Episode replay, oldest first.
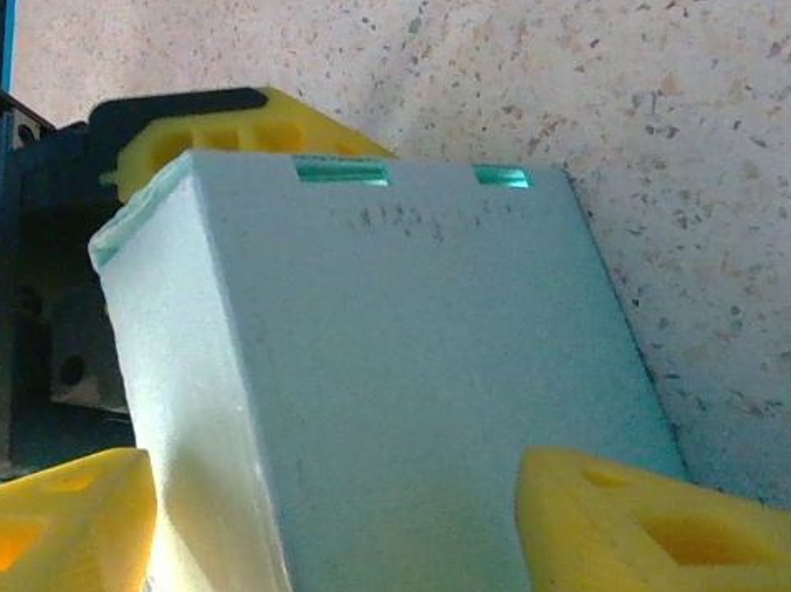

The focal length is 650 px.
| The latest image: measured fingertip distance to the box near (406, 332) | 26 mm |
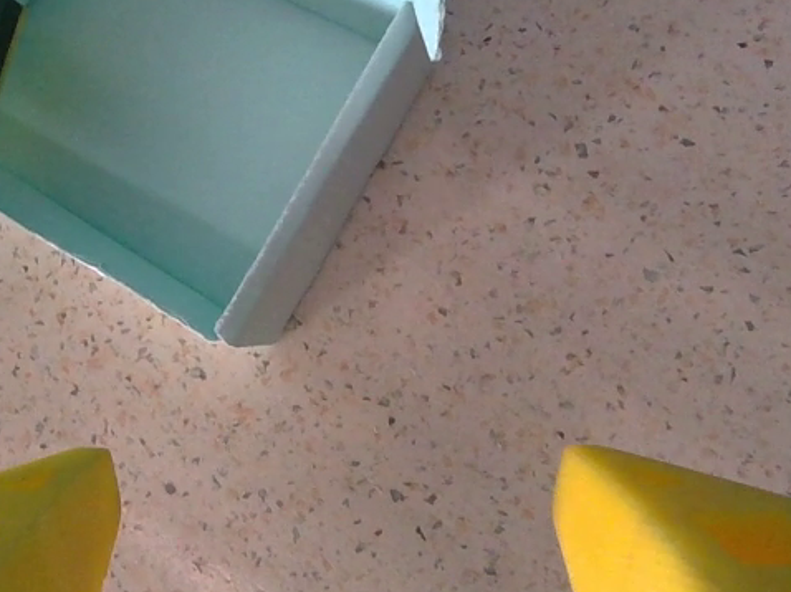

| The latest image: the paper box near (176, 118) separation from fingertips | 156 mm |
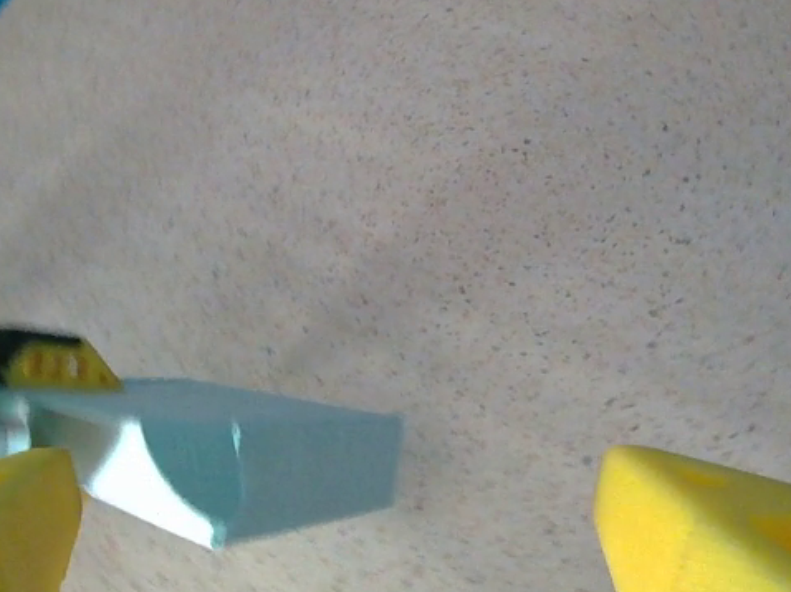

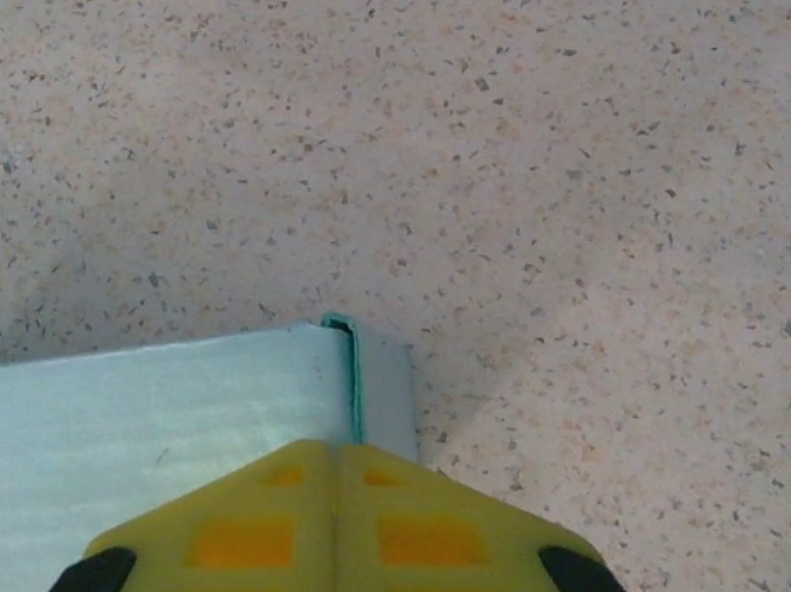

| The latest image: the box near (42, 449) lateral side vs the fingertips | left |
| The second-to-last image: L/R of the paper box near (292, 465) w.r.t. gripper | left |
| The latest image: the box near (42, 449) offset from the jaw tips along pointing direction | 12 mm |
